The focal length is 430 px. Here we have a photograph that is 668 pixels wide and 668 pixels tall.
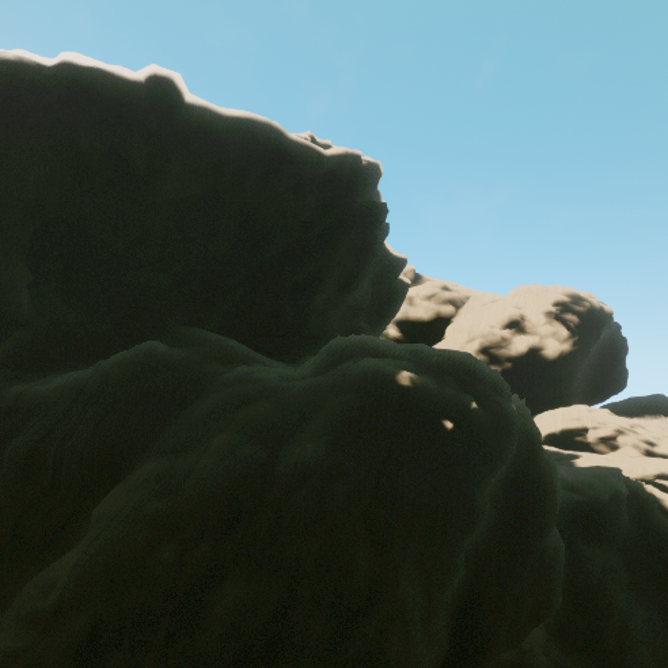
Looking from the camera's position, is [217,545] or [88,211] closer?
[217,545]

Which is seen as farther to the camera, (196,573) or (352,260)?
(352,260)

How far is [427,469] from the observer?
13.7 meters

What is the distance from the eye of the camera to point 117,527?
1309 centimetres

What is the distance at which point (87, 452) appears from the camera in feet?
58.9

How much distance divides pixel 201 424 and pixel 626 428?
211 feet

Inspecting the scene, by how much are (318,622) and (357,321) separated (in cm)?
3349

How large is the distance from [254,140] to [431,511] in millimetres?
27136

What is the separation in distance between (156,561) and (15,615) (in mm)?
4955

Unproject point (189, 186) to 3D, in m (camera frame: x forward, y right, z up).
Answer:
(29.98, -10.18, 10.37)

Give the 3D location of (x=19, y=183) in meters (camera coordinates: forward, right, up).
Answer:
(24.64, -18.27, 8.74)

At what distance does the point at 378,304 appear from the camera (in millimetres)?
52687

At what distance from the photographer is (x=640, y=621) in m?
21.4

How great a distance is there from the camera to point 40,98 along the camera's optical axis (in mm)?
25058

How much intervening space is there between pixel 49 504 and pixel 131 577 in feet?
28.6

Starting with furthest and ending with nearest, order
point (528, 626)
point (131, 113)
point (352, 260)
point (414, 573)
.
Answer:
1. point (352, 260)
2. point (131, 113)
3. point (528, 626)
4. point (414, 573)

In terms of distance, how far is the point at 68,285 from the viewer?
24.5 metres

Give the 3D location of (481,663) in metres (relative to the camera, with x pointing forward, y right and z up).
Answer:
(15.34, 5.01, -11.22)

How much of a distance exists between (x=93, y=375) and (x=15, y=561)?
26.0 ft

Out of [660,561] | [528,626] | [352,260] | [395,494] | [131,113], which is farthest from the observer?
[352,260]

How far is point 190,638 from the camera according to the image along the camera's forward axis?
1086 centimetres

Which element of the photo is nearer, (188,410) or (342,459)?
(342,459)

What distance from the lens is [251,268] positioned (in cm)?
2984
